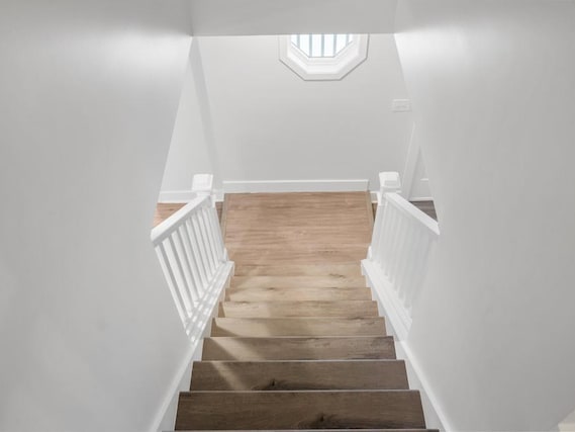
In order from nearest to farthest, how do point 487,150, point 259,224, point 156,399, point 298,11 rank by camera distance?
point 487,150, point 156,399, point 298,11, point 259,224

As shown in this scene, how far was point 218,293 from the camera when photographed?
2.71m

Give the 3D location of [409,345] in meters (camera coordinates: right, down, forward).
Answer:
(0.64, 0.67, 1.92)

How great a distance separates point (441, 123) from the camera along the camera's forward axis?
133 cm

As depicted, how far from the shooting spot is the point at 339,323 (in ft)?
8.10

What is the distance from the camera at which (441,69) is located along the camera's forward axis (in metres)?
1.26

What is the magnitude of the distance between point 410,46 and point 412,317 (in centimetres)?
129

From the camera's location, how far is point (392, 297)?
240cm

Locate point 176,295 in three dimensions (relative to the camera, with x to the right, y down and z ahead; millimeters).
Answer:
(-585, 421, 1985)

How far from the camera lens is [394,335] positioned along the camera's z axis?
2172 millimetres

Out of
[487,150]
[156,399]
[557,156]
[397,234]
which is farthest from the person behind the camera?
[397,234]

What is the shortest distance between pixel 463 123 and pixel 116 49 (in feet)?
3.55

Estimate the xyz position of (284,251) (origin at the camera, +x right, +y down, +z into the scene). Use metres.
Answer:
(-0.03, 0.37, 3.93)

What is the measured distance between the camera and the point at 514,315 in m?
0.93

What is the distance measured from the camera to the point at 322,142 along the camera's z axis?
4.24 metres

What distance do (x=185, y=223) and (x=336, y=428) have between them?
132cm

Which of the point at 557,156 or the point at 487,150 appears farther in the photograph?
the point at 487,150

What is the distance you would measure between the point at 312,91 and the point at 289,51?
45 centimetres

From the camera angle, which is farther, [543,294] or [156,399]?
[156,399]

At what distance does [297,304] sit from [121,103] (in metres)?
1.99

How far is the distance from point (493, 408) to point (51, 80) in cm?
148

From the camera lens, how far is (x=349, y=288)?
9.82 ft

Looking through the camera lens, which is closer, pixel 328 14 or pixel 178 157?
pixel 328 14
